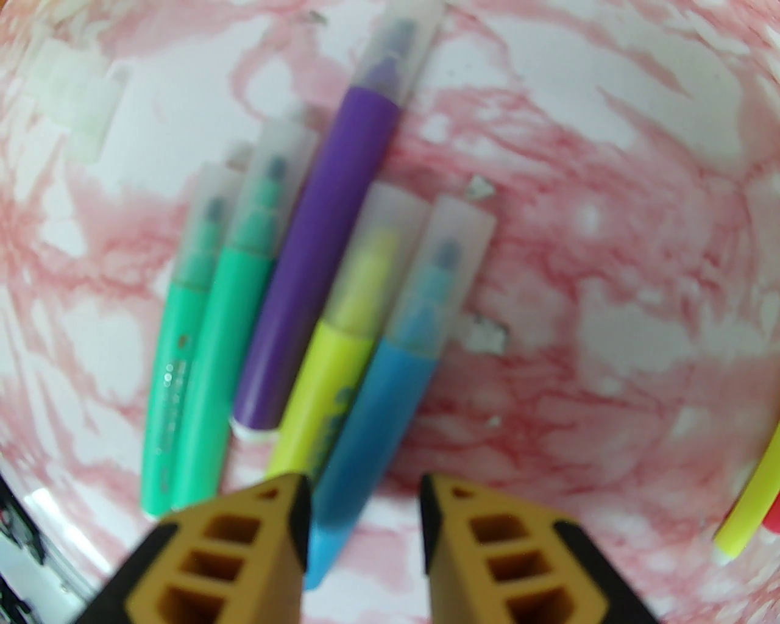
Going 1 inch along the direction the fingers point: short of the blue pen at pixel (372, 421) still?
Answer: no
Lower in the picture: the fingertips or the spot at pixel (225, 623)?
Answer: the spot at pixel (225, 623)
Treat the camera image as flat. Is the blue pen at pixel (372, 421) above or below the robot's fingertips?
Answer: above
